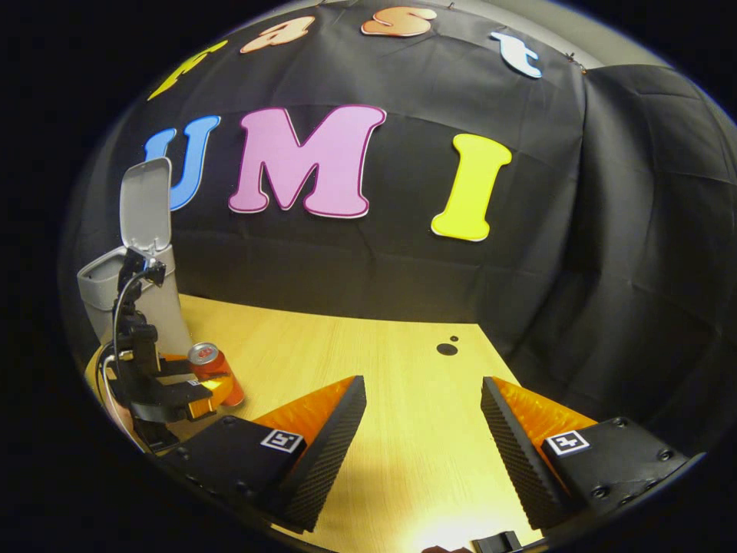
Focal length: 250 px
Q1. If you measured from the camera, would point x=303, y=119 or point x=282, y=438 be closer? Tell me briefly.
A1. Looking at point x=303, y=119 and point x=282, y=438, the camera sits closer to point x=282, y=438.

Q2. How much distance separates the camera from point x=447, y=419? No need to be exact. Tell me briefly.
A2. Measured from the camera, point x=447, y=419 is 318 millimeters away.

Q3. Looking at this photo, is point x=469, y=443 or point x=306, y=256 farther from where the picture was taken? Tell me briefly.
A3. From the camera's viewpoint, the farther of point x=469, y=443 and point x=306, y=256 is point x=306, y=256.

Q4. In terms of depth, which comes first from the camera: point x=476, y=110 or point x=365, y=437? Tell me briefly.
A4. From the camera's viewpoint, the closer of point x=476, y=110 and point x=365, y=437 is point x=365, y=437.

Q5. how far between point x=303, y=119 and point x=282, y=438
No need to be exact. Tell me briefly.
A5. Straight-line distance, point x=303, y=119 to point x=282, y=438: 560 millimeters.

